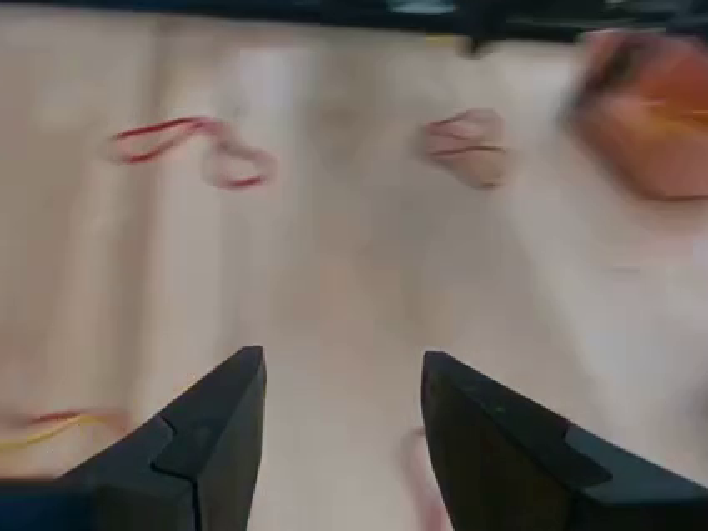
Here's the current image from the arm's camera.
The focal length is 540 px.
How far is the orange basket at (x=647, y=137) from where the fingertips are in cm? 38.2 cm.
